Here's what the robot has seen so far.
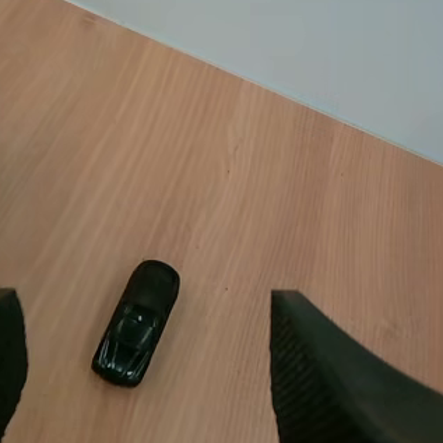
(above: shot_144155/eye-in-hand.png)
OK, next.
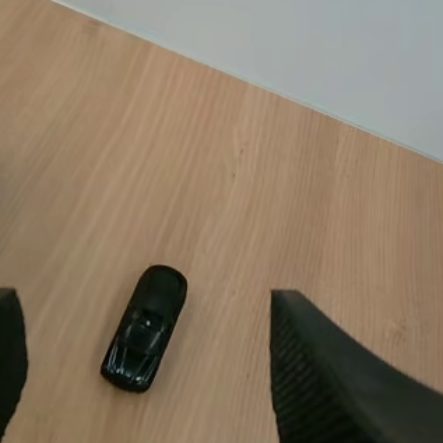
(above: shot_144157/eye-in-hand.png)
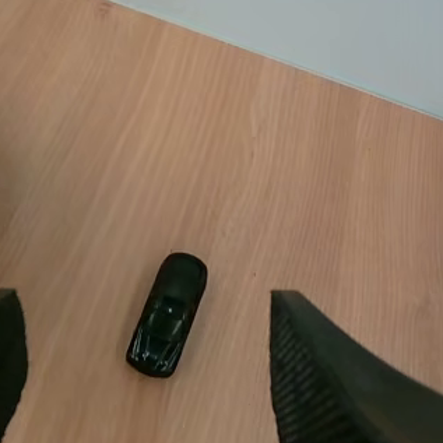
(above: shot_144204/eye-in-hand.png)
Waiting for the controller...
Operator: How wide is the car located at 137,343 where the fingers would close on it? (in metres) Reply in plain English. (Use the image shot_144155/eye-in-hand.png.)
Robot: The car located at 137,343 has a width of 0.027 metres.
